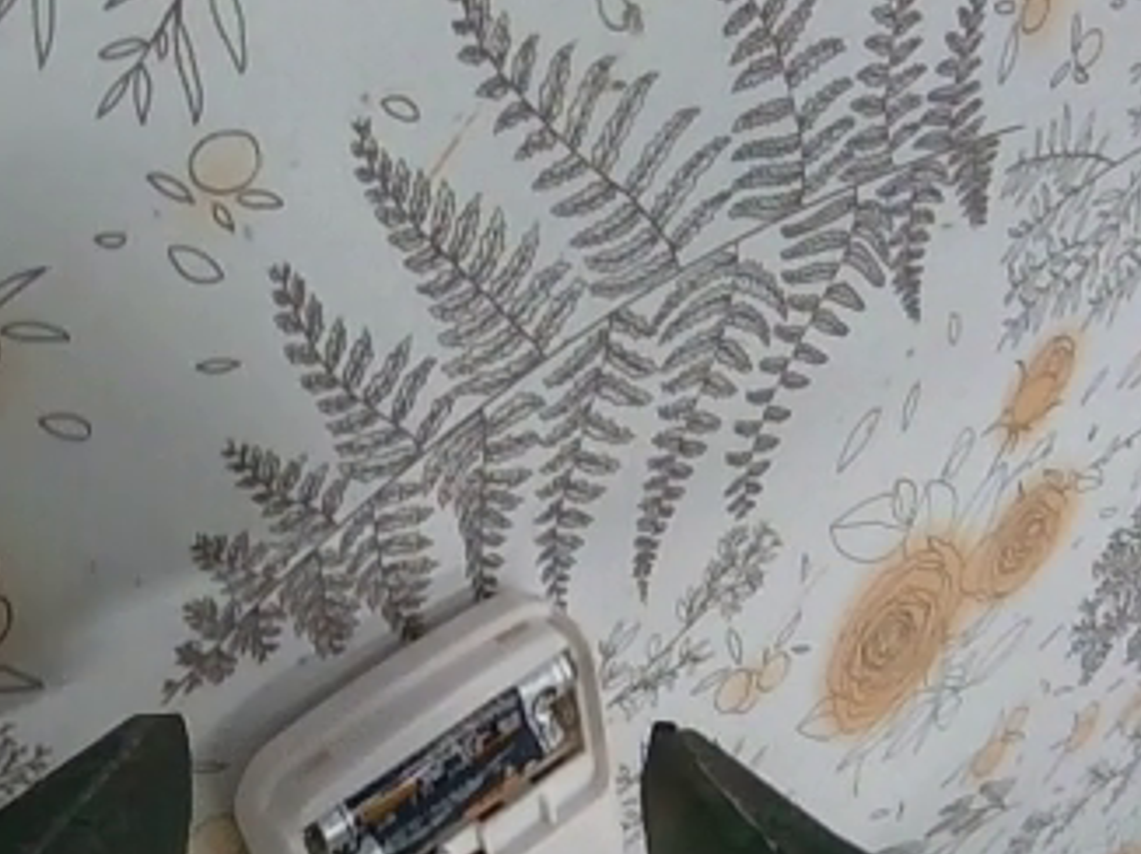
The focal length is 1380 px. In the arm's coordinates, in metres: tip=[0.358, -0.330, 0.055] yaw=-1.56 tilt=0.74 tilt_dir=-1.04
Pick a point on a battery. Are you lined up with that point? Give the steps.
Battery: pixel (481, 764)
Going straight down, the gripper lands at: (252, 623)
Offset right in the picture ≈ 0.025 m
Offset up in the picture ≈ -0.024 m
Picture right, in the arm's axes = (cos(yaw), sin(yaw)) = (cos(-1.56), sin(-1.56)) = (0.011, -1.000)
Picture up, in the arm's axes = (-sin(yaw), cos(yaw)) = (1.000, 0.011)
Move = offset right · picture right + offset up · picture up = 0.025 · (0.011, -1.000) + (-0.024) · (1.000, 0.011) = (-0.024, -0.025) m
Goal = tip + move = (0.358, -0.330) + (-0.024, -0.025) = (0.334, -0.355) m
Length of the move = √((-0.024)² + (-0.025)²) = 0.035 m
Lined up (within 0.02 m)? 0.035 ≥ 0.02, so no
